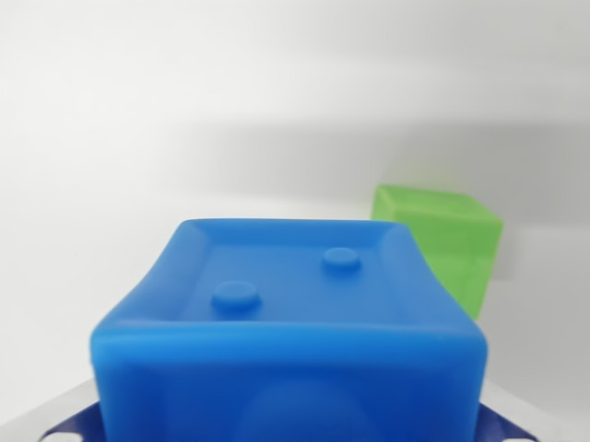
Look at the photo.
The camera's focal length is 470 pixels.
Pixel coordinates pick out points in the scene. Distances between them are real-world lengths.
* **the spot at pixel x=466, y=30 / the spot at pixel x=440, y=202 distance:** 9 cm
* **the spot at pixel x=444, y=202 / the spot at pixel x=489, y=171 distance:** 4 cm
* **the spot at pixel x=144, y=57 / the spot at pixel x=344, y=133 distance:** 12 cm
